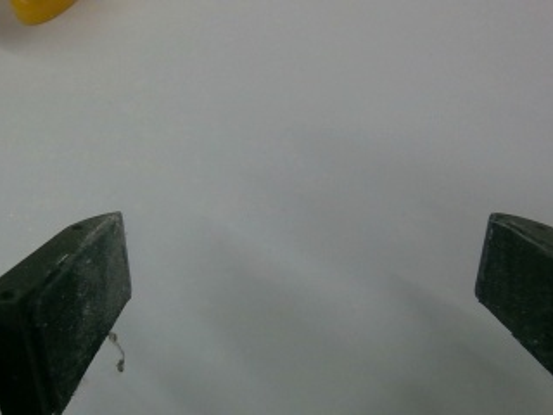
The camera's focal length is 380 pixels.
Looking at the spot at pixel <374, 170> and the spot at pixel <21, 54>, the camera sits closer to the spot at pixel <374, 170>.
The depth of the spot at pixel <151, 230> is 13.6 cm.
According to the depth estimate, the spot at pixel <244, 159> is 14.9 cm from the camera.
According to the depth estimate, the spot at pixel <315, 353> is 10.8 cm from the camera.
